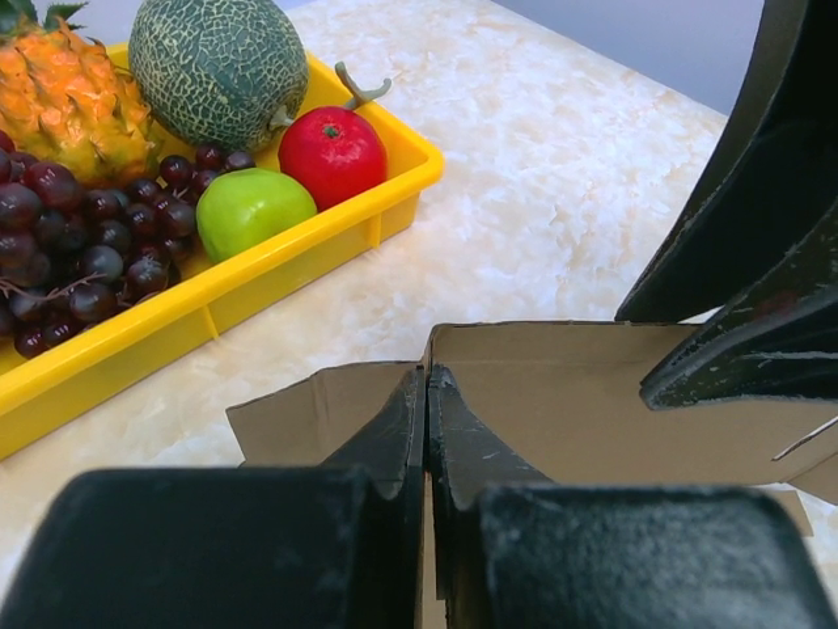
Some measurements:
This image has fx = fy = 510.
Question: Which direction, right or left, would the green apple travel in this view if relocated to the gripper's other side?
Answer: right

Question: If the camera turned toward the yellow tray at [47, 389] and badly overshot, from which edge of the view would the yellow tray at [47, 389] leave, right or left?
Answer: right

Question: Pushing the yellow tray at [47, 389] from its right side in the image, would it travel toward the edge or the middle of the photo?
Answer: the edge

